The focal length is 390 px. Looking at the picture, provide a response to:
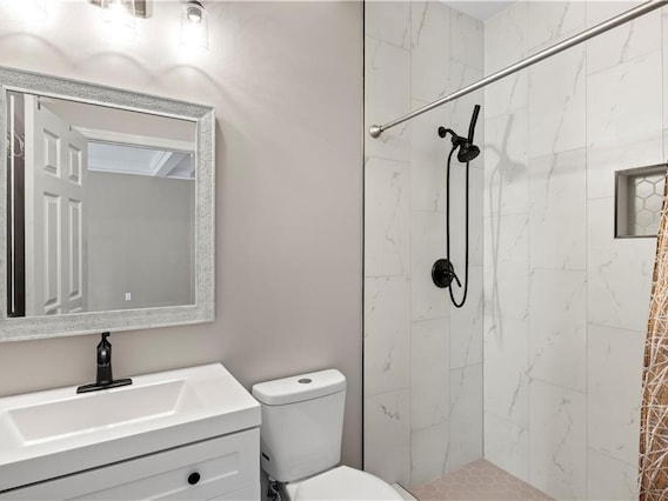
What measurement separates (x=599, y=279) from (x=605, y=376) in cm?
44

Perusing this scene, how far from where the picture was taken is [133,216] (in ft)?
4.63

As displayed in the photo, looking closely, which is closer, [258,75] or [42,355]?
[42,355]

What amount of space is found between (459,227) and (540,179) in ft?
1.58

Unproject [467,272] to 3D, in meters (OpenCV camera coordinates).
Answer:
(0.77, 0.12, 2.19)

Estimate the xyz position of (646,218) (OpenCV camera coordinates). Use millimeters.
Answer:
(1351, -140, 1628)

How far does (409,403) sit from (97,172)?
5.71 ft

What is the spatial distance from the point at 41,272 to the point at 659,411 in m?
1.88

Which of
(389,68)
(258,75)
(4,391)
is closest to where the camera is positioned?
(4,391)

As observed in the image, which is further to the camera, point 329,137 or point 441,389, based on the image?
point 441,389

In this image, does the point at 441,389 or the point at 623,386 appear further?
the point at 441,389

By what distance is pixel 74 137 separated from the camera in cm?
133

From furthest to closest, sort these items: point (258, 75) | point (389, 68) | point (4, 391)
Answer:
1. point (389, 68)
2. point (258, 75)
3. point (4, 391)

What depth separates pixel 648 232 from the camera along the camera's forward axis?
1616mm

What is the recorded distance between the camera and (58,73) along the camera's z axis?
1297 mm

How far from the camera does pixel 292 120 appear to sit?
1.69 m

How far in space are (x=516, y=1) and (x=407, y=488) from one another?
270 centimetres

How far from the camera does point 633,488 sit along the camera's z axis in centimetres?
161

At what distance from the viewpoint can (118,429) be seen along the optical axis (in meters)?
1.01

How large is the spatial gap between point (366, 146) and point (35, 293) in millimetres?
1418

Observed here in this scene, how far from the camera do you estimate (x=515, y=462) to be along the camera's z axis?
2.12m

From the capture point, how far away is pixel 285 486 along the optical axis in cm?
149

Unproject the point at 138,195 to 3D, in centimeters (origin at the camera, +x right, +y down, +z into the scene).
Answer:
(-70, -20, 142)
